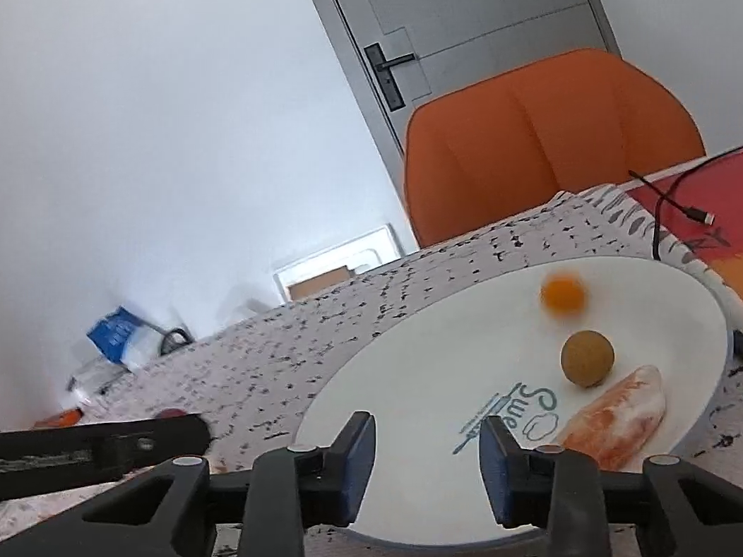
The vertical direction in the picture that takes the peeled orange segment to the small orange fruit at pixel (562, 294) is up.
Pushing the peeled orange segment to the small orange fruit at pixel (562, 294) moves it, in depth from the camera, farther
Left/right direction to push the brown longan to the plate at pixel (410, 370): left.
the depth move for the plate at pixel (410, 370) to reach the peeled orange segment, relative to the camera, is closer
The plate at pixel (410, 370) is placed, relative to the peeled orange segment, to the left in this shot.
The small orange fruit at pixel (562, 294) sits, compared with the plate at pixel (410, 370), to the right in the photo.
